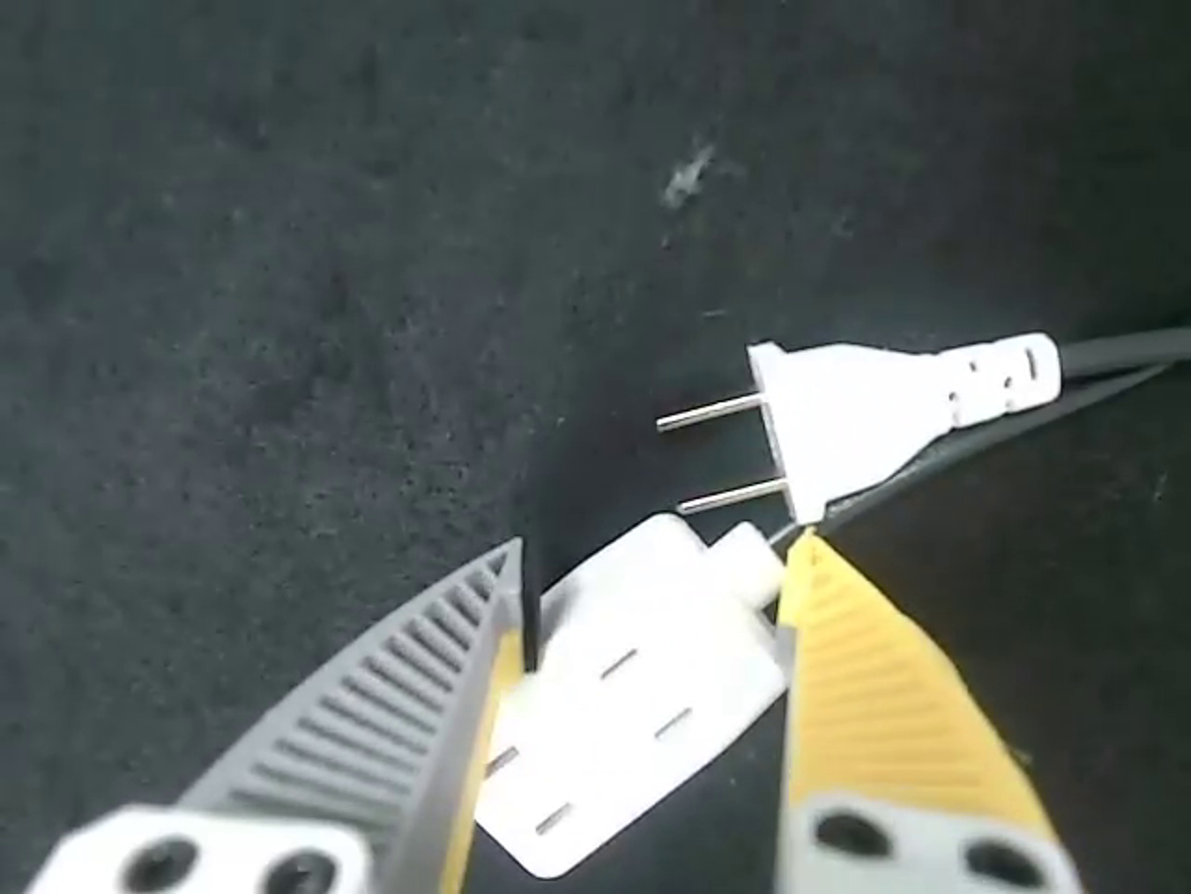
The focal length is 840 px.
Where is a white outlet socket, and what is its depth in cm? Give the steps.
Position in the image: (626, 727)
Edge pixels: (548, 593), (697, 772)
Size in the image = √((697 − 548)² + (772 − 593)²) = 233 px
Actual size ≈ 3.2 cm
Depth = focal length × actual size ÷ size in the image = 840 × 3.2 ÷ 233 = 11.5 cm
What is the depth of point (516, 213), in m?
0.118
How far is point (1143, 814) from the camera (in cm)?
13.9
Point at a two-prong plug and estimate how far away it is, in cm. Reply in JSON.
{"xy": [847, 419], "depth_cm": 11.1}
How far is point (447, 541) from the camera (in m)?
0.132
